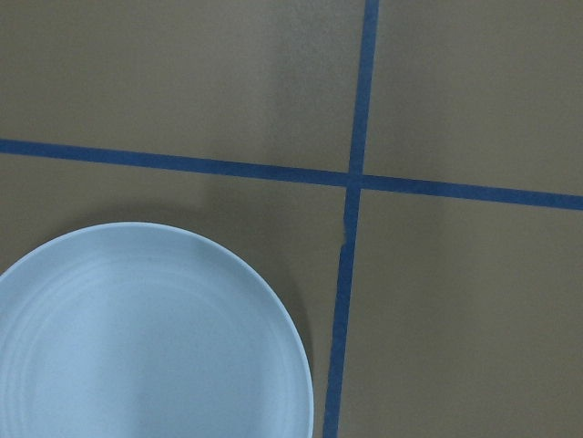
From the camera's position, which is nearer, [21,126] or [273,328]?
[273,328]

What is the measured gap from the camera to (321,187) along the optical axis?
11.57 inches

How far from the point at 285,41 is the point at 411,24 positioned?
9.1 centimetres

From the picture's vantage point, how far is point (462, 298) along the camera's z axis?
0.947ft

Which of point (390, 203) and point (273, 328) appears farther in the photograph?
point (390, 203)

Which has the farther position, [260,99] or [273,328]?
[260,99]

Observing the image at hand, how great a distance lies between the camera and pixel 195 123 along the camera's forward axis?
29.7 centimetres

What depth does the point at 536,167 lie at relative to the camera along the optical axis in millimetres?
294

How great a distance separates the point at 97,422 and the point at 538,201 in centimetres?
33.7

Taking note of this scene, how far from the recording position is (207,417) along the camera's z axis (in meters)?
0.282

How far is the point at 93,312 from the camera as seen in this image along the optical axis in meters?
0.285

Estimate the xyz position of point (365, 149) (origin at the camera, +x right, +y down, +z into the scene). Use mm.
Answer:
(51, -48, 295)

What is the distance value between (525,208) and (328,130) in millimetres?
147

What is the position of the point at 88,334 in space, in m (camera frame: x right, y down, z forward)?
(-0.138, 0.079, 0.285)

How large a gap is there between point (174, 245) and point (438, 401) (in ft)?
0.675

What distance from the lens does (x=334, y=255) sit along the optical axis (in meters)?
0.291

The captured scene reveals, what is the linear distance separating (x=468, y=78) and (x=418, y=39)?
0.045 m

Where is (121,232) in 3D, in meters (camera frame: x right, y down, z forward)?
(-0.109, 0.009, 0.270)

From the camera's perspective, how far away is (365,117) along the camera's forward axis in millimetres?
297

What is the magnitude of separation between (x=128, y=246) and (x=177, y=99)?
10.8 centimetres

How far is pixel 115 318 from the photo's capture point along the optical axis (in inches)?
11.25
